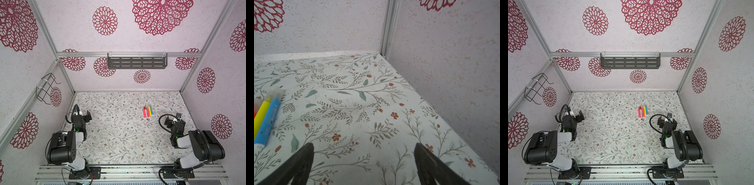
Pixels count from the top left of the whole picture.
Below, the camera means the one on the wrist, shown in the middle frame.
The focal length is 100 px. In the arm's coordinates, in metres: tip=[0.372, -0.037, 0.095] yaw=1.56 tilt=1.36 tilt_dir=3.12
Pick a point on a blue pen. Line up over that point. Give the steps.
Blue pen: at (265, 123)
Going straight down, the gripper lands at: (361, 177)
Error right in the image ≈ -0.173 m
Error up in the image ≈ 0.067 m
Image right, in the arm's axes = (cos(yaw), sin(yaw)) = (cos(1.56), sin(1.56)) = (0.011, 1.000)
Image up, in the arm's axes = (-sin(yaw), cos(yaw)) = (-1.000, 0.011)
Move = error right * image right + error up * image up = -0.173 * (0.011, 1.000) + 0.067 * (-1.000, 0.011) = (-0.069, -0.172) m
Goal = tip + move = (0.372, -0.037) + (-0.069, -0.172) = (0.303, -0.209) m
Length of the move = sqrt((-0.069)^2 + (-0.172)^2) = 0.185 m
Already lined up (within 0.02 m)? 0.185 >= 0.02, so no
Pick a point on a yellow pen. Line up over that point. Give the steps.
Yellow pen: at (255, 125)
Going straight down, the gripper lands at: (361, 177)
Error right in the image ≈ -0.188 m
Error up in the image ≈ 0.064 m
Image right, in the arm's axes = (cos(yaw), sin(yaw)) = (cos(1.56), sin(1.56)) = (0.011, 1.000)
Image up, in the arm's axes = (-sin(yaw), cos(yaw)) = (-1.000, 0.011)
Move = error right * image right + error up * image up = -0.188 * (0.011, 1.000) + 0.064 * (-1.000, 0.011) = (-0.066, -0.187) m
Goal = tip + move = (0.372, -0.037) + (-0.066, -0.187) = (0.306, -0.224) m
Length of the move = sqrt((-0.066)^2 + (-0.187)^2) = 0.198 m
Already lined up (within 0.02 m)? 0.198 >= 0.02, so no
